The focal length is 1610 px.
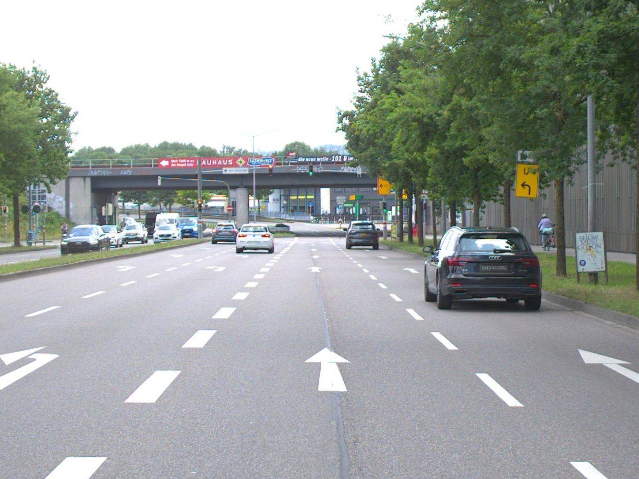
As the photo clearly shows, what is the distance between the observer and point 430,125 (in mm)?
59541

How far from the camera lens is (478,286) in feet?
85.8

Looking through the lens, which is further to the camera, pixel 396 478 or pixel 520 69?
pixel 520 69

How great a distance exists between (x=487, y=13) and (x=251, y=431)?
97.6 ft

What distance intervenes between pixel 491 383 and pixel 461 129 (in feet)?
142

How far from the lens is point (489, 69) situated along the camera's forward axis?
4088 centimetres

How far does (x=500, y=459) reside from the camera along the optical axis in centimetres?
1034

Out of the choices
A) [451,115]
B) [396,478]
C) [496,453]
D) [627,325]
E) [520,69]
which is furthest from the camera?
[451,115]

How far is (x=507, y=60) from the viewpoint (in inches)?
1627

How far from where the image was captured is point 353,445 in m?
11.0

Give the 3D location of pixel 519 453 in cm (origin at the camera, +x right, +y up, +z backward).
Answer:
(131, -139, -1050)

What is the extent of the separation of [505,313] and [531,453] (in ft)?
52.2

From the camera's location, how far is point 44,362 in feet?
54.9

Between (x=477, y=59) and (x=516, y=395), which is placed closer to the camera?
(x=516, y=395)

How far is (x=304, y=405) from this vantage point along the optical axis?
13.1 meters

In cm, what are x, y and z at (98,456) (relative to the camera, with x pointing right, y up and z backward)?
(-140, -137, -1023)

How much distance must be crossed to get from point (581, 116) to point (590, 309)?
42.7 ft

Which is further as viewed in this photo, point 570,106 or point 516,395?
point 570,106

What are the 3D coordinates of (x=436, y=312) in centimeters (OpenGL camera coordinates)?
(193, -120, -2657)

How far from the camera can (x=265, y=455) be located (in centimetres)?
1029

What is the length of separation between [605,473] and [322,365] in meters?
6.99

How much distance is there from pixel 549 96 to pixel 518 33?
8.17 ft

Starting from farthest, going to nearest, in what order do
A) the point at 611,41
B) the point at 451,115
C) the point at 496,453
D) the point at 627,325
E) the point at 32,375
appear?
the point at 451,115 > the point at 611,41 > the point at 627,325 > the point at 32,375 > the point at 496,453
